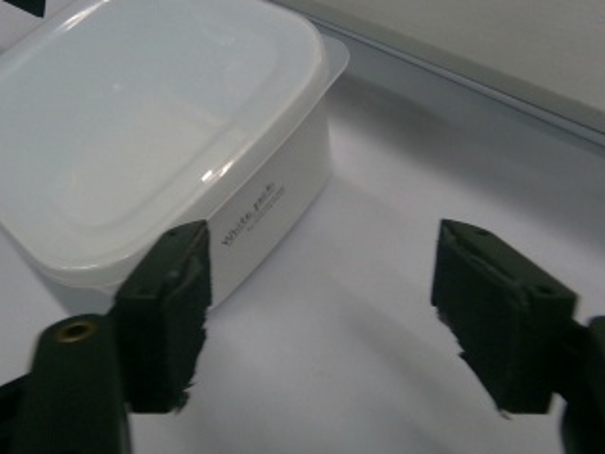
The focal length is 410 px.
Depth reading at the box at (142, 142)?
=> 12.8 cm
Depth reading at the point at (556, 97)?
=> 16.4 cm
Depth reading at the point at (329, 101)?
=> 20.3 cm
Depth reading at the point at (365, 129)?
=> 19.1 cm
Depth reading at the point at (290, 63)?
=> 13.3 cm
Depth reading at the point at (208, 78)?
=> 13.6 cm
